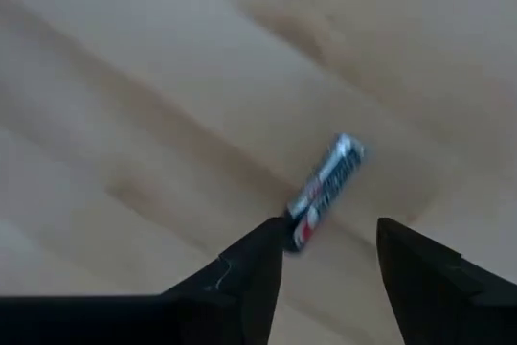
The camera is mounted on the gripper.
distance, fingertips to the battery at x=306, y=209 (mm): 11
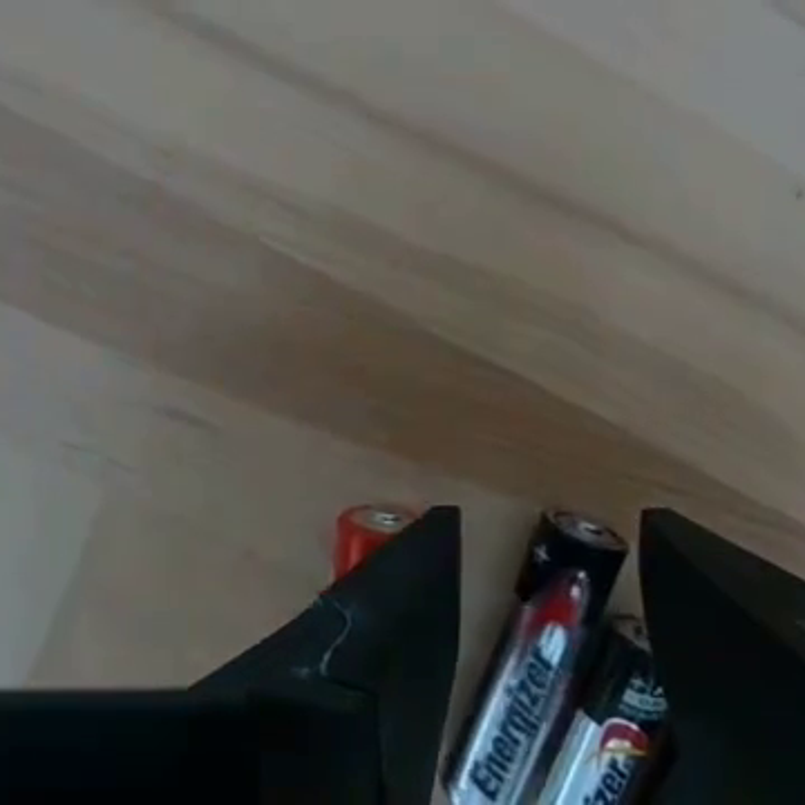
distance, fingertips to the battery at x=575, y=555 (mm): 7
